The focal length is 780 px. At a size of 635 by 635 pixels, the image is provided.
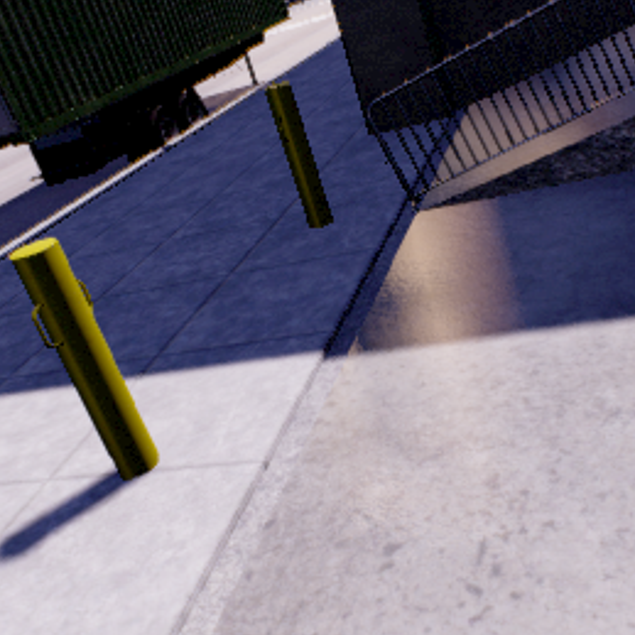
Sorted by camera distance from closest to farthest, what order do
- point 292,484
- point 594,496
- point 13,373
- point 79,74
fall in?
1. point 594,496
2. point 292,484
3. point 13,373
4. point 79,74

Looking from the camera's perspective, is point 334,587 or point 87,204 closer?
point 334,587

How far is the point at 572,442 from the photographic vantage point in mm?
3111

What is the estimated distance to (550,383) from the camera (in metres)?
3.53

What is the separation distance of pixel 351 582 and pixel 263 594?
1.12 ft

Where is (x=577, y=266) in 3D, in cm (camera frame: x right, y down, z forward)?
(153, -30, 452)

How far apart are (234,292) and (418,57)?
14.0 ft

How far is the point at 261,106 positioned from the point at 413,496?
12.0 meters

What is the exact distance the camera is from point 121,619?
9.75ft

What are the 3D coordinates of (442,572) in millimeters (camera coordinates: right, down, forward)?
(440, 887, 2710)

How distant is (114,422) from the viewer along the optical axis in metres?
3.73

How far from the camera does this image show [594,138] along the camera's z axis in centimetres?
562

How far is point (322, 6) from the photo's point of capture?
4733 cm

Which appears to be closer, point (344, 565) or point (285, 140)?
point (344, 565)

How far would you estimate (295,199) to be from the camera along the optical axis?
7638mm

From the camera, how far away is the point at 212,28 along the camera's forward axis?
15961mm

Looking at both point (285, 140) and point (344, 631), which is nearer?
point (344, 631)

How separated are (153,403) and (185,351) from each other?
61 cm

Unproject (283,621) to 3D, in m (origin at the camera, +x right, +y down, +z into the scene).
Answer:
(-0.11, 1.06, 2.75)

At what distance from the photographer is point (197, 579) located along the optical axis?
3.03m

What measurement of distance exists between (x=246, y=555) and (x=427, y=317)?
1921 millimetres

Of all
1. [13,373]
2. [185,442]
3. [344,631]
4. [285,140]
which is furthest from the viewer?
[285,140]

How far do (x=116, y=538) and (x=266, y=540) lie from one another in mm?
723
